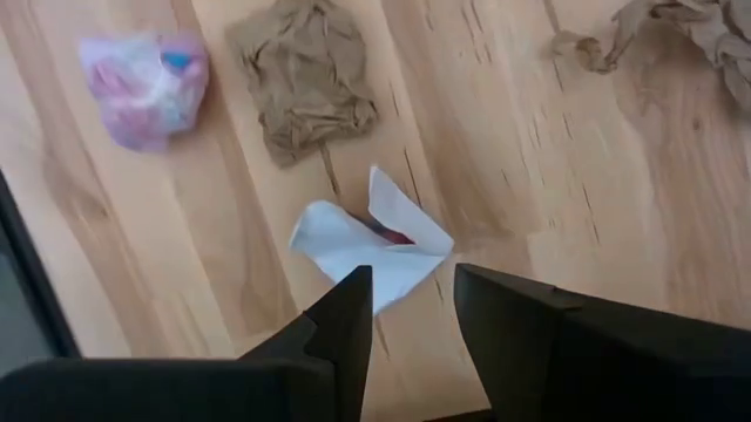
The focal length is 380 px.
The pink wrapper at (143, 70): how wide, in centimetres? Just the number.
4.9
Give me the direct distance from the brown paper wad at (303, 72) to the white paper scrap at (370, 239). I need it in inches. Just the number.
3.4
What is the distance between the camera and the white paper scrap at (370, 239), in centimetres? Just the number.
18.9
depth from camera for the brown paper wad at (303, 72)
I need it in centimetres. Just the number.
17.8
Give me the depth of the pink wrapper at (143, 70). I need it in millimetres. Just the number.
169
